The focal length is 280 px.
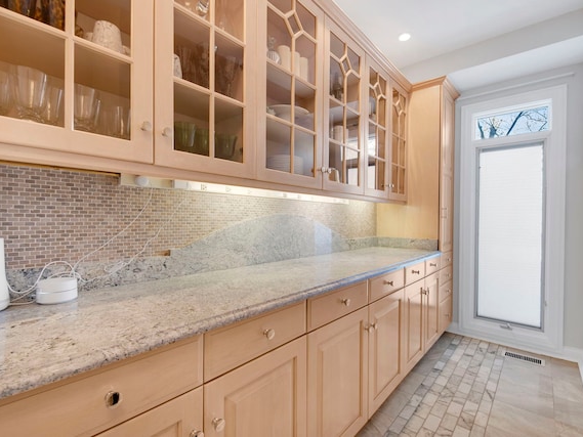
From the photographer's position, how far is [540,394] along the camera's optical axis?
197 centimetres

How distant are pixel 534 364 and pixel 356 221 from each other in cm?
188

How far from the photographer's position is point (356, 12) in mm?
2122

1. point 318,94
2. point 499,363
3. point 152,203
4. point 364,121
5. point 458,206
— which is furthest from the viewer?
point 458,206

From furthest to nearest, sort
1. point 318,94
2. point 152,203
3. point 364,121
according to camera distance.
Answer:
point 364,121 > point 318,94 > point 152,203

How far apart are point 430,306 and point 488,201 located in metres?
1.33

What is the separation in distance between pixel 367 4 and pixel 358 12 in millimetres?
99

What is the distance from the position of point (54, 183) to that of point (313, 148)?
1163mm

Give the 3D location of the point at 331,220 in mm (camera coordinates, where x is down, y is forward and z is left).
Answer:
(17, 2327, -327)

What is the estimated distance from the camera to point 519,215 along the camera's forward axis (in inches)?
106

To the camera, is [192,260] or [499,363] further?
[499,363]

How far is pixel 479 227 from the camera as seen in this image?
115 inches

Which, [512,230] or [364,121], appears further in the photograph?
[512,230]

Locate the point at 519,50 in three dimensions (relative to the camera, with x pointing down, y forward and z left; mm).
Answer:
(-1353, 2291, -1839)

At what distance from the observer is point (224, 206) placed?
1.53 m

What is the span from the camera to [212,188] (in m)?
1.43

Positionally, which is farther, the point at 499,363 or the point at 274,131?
the point at 499,363

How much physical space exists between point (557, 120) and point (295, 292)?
2.91m

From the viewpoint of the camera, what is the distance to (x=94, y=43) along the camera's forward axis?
859 mm

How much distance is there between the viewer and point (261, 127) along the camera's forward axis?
1.30 metres

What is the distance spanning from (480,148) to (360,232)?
155cm

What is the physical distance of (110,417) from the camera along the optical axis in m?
0.62

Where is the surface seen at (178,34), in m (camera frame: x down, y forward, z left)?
(-0.68, 1.05, 0.42)
